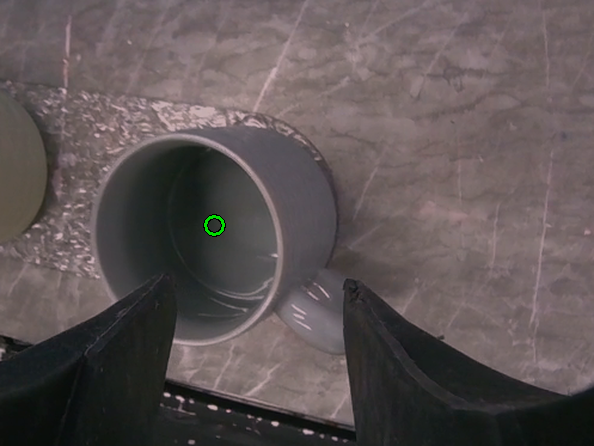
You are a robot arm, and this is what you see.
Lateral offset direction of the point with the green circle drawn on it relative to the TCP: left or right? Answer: left
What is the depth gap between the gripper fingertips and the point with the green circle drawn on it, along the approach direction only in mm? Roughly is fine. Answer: 109
